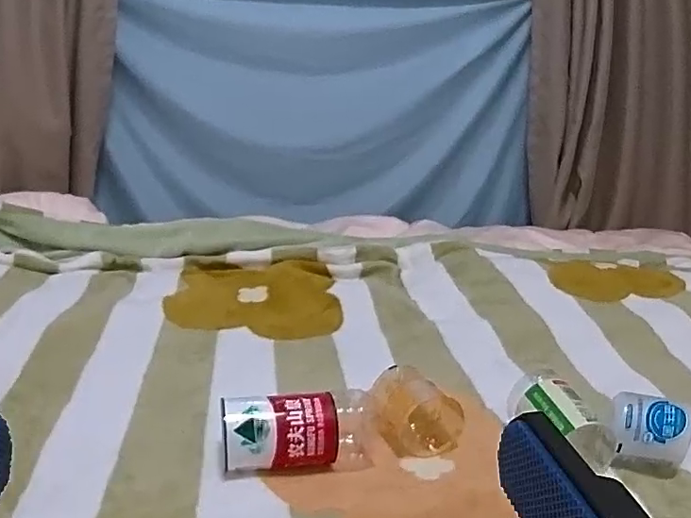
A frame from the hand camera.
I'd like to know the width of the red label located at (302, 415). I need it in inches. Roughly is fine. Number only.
2
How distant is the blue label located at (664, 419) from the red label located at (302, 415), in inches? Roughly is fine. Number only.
12
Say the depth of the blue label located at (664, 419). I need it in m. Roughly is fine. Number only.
0.39
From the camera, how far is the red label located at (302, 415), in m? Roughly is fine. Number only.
0.44
